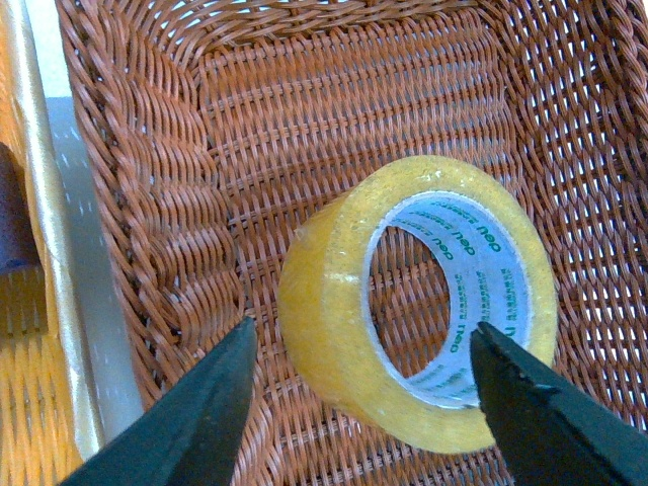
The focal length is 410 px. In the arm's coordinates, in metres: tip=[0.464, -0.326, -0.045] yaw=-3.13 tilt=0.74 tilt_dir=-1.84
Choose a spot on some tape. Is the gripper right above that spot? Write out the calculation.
Tape: at (334, 304)
Going straight down, the gripper lands at: (319, 330)
Error right in the picture ≈ 0.005 m
Error up in the picture ≈ 0.009 m
Picture right, in the arm's axes = (cos(yaw), sin(yaw)) = (cos(-3.13), sin(-3.13)) = (-1.000, -0.012)
Picture up, in the arm's axes = (-sin(yaw), cos(yaw)) = (0.012, -1.000)
Move = error right × picture right + error up × picture up = 0.005 × (-1.000, -0.012) + 0.009 × (0.012, -1.000) = (-0.005, -0.009) m
New position = tip + move = (0.464, -0.326) + (-0.005, -0.009) = (0.459, -0.335) m
Distance to move = √((-0.005)² + (-0.009)²) = 0.010 m
Lined up (within 0.02 m)? 0.010 < 0.02, so yes
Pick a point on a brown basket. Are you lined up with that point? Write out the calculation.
Brown basket: at (303, 101)
Going straight down, the gripper lands at: (319, 330)
Error right in the picture ≈ 0.002 m
Error up in the picture ≈ 0.117 m
Picture right, in the arm's axes = (cos(yaw), sin(yaw)) = (cos(-3.13), sin(-3.13)) = (-1.000, -0.012)
Picture up, in the arm's axes = (-sin(yaw), cos(yaw)) = (0.012, -1.000)
Move = error right × picture right + error up × picture up = 0.002 × (-1.000, -0.012) + 0.117 × (0.012, -1.000) = (-0.001, -0.117) m
New position = tip + move = (0.464, -0.326) + (-0.001, -0.117) = (0.463, -0.443) m
Distance to move = √((-0.001)² + (-0.117)²) = 0.117 m
Lined up (within 0.02 m)? 0.117 ≥ 0.02, so no
